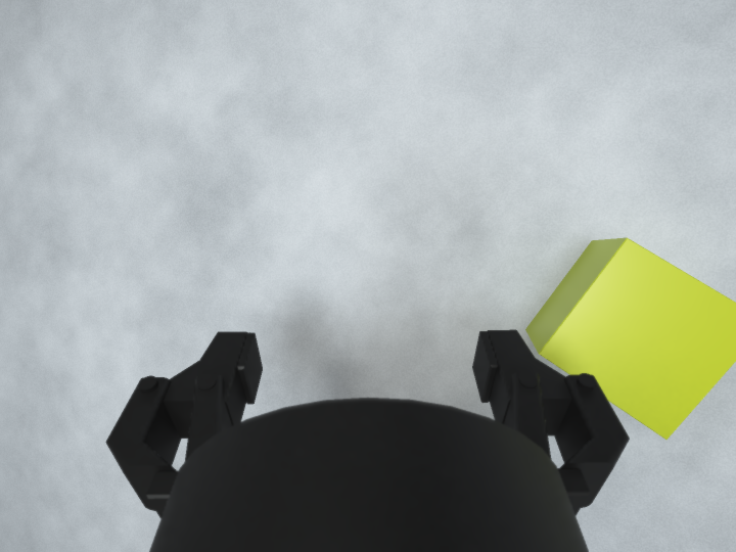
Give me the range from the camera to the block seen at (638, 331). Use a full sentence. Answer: Measured from the camera, the block seen at (638, 331) is 0.139 metres away.
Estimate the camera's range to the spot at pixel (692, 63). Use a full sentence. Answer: Measured from the camera, the spot at pixel (692, 63) is 0.171 metres away.
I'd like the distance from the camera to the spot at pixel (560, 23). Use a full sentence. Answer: The depth at the spot at pixel (560, 23) is 0.182 metres.
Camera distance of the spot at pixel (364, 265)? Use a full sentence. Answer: The picture puts the spot at pixel (364, 265) at a depth of 0.210 metres.
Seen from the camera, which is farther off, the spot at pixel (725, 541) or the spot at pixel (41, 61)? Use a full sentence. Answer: Of the spot at pixel (725, 541) and the spot at pixel (41, 61), the more distant from the viewpoint is the spot at pixel (41, 61).
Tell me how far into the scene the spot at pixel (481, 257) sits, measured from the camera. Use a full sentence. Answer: Measured from the camera, the spot at pixel (481, 257) is 0.195 metres away.
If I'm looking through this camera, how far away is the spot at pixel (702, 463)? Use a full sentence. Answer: Along the camera's viewing axis, the spot at pixel (702, 463) is 0.178 metres out.
